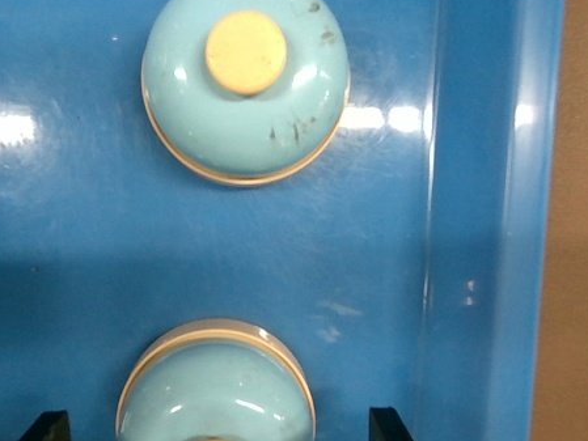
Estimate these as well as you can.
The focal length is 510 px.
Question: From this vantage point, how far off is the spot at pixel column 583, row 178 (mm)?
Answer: 186 mm

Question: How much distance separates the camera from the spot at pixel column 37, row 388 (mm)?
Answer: 163 mm

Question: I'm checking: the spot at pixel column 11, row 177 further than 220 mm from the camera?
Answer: No

